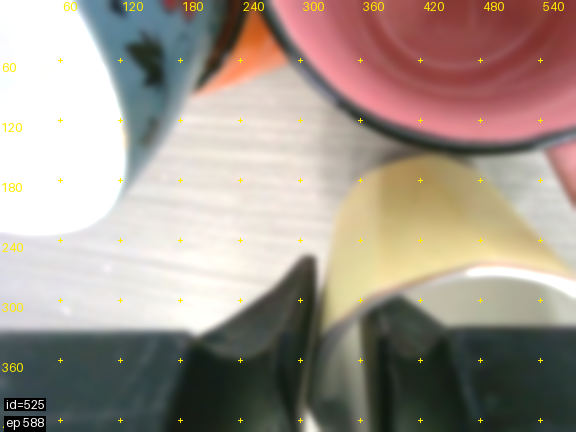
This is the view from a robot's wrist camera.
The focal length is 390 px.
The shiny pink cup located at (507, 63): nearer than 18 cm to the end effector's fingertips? yes
